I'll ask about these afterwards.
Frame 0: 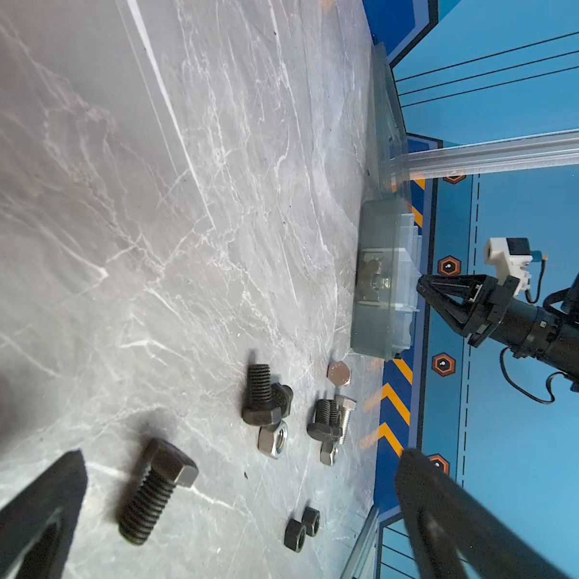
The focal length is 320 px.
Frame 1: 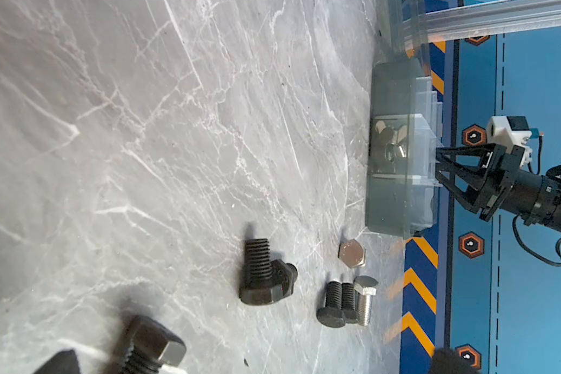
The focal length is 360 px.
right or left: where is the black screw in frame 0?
left
